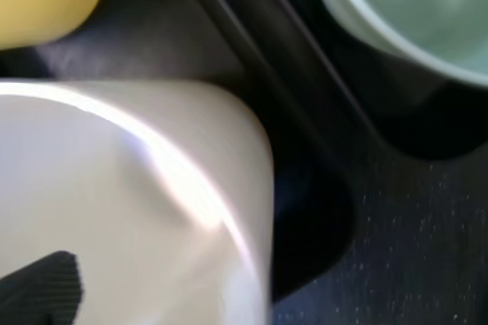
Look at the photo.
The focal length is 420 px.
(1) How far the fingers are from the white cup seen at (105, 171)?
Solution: Measured at the fingertips, my distance to the white cup seen at (105, 171) is 3 inches.
